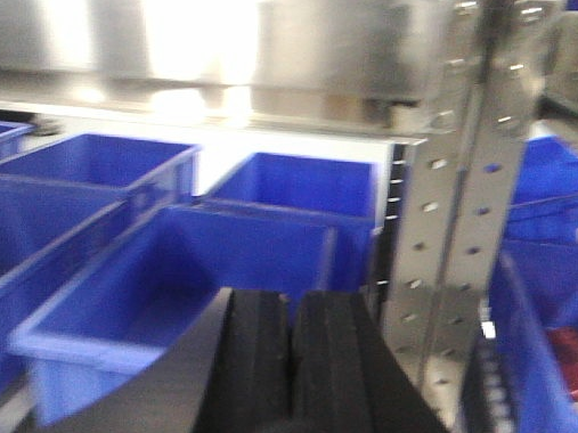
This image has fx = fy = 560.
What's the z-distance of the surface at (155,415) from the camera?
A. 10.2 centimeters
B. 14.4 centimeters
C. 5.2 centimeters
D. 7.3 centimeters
D
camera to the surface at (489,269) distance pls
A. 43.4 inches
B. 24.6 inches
B
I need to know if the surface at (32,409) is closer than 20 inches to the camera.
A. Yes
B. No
B
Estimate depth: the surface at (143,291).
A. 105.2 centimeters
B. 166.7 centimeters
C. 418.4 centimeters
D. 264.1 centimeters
A
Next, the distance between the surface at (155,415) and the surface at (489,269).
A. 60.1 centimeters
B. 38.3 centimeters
A
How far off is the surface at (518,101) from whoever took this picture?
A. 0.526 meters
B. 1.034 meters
A
